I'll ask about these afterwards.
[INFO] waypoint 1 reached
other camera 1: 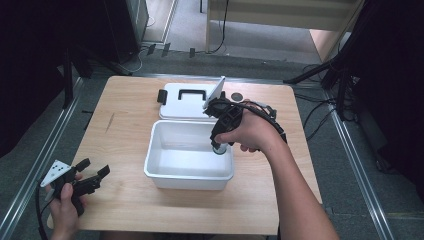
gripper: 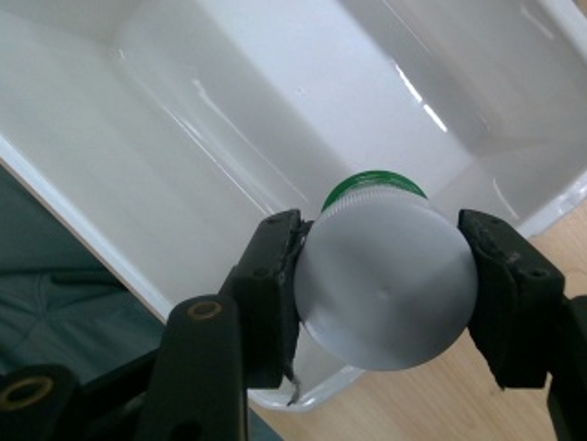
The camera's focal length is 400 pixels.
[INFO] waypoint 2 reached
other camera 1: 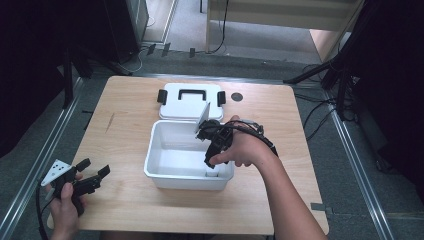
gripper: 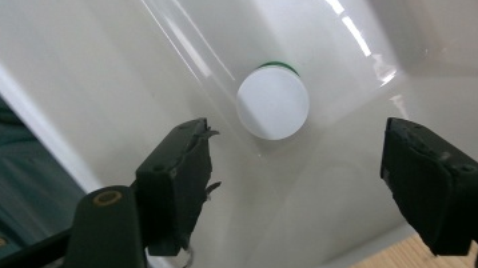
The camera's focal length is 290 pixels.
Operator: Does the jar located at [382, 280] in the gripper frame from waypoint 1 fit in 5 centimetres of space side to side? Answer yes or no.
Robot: yes
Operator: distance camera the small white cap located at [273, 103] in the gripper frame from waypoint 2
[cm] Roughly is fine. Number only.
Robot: 16
